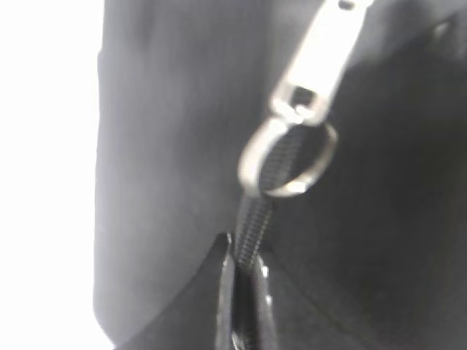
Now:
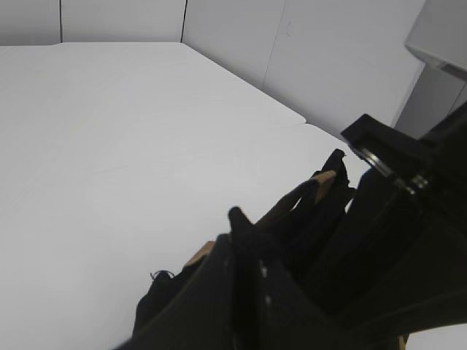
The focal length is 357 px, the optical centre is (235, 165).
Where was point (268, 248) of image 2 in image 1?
on the gripper
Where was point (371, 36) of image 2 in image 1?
out of view
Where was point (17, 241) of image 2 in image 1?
out of view
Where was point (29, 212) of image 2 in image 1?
out of view
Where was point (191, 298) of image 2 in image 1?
on the gripper
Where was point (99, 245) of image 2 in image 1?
out of view
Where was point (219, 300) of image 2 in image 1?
on the gripper
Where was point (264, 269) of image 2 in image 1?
on the gripper
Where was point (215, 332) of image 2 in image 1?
on the gripper
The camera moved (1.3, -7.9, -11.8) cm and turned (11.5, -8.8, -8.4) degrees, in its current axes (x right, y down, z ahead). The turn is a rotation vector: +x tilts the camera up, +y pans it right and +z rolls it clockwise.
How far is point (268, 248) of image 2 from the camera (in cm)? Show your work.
In image 1: it moves with the camera, so can't triangulate
Depth by eye ≈ 10.4 cm
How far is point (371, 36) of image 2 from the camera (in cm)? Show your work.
In image 1: out of view, so can't triangulate
Depth by eye ≈ 66.3 cm
